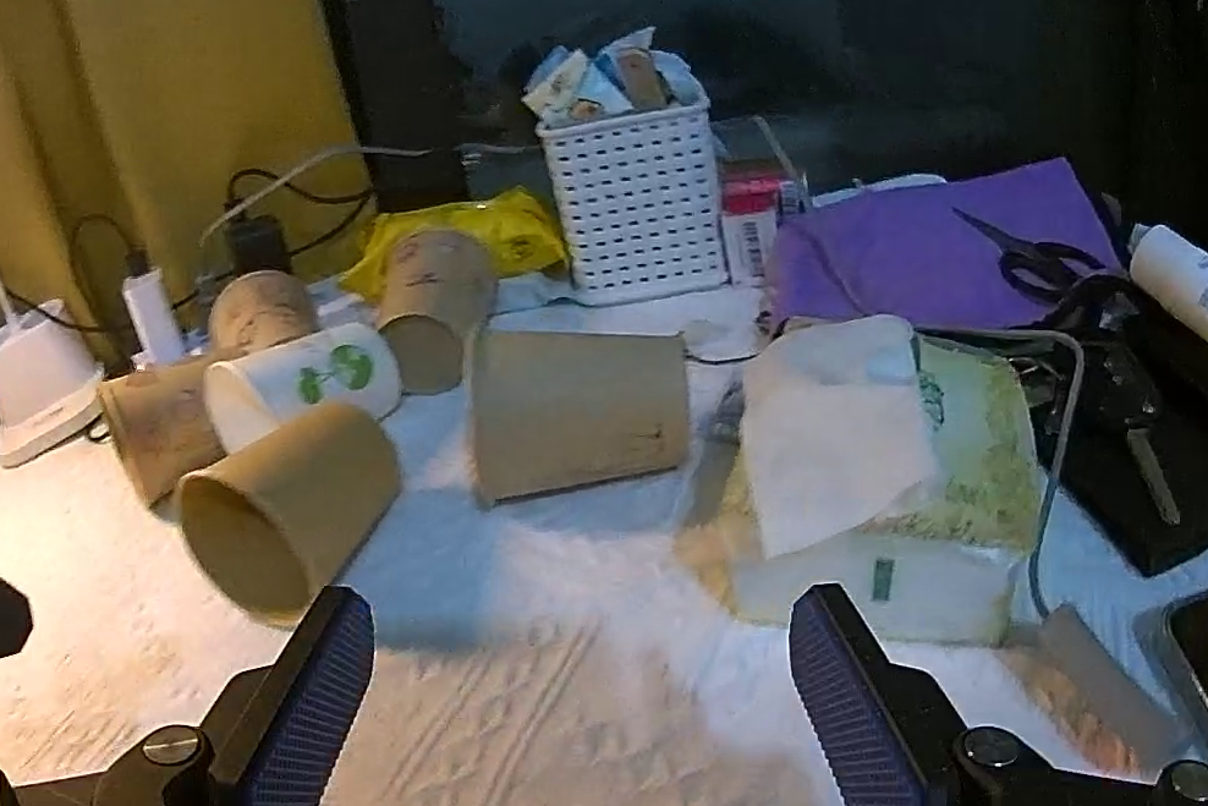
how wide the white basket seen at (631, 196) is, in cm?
9.5 centimeters.
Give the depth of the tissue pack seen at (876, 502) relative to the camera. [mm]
190 millimeters.
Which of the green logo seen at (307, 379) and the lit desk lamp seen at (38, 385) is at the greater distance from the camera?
The lit desk lamp.
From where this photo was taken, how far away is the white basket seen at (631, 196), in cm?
43.4 centimeters.
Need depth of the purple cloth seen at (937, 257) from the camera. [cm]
37.0 centimeters.
